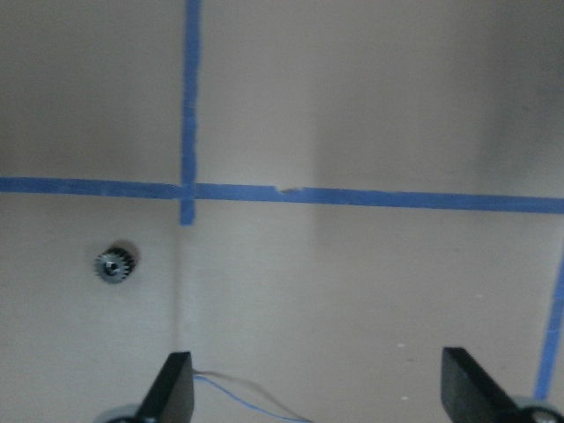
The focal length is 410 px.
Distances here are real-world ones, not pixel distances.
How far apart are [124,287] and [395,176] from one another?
7.99 inches

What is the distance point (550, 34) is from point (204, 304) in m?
0.287

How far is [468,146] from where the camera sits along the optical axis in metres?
0.269

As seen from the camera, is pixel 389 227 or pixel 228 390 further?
pixel 228 390

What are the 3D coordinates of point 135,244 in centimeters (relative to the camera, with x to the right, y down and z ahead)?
(-10.3, 2.3, 28.4)

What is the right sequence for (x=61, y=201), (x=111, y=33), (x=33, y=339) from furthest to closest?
(x=33, y=339) > (x=61, y=201) > (x=111, y=33)

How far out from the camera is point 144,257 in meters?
0.286

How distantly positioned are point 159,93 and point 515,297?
0.282m

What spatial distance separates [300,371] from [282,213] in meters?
0.121

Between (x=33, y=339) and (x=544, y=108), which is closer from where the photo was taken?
(x=544, y=108)

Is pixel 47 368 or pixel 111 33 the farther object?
pixel 47 368

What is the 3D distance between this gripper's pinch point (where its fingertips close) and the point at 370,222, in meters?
0.138

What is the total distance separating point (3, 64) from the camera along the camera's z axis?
25.8cm

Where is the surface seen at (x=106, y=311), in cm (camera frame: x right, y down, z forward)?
(-12.8, 7.2, 29.4)

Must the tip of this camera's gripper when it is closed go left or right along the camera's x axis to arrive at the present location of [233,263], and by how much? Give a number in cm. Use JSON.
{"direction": "left", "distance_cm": 4.7}

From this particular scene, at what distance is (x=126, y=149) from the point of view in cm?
27.0

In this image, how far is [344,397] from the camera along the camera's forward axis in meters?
0.309

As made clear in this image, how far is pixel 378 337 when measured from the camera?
0.299 meters

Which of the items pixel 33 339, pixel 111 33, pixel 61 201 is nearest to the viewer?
pixel 111 33

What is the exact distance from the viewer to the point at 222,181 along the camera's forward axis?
0.900 ft

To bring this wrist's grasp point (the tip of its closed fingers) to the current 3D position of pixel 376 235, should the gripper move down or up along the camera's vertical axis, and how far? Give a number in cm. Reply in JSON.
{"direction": "up", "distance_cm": 4.1}

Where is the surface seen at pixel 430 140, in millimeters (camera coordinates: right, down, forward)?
(96, -46, 268)

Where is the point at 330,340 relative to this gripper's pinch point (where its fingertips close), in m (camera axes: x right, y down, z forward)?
(0.022, 0.037, 0.139)

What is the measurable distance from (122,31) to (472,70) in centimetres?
22.1

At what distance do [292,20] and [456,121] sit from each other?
12.3 centimetres

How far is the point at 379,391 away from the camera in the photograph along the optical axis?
12.14 inches

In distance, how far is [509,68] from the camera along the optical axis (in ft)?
0.849
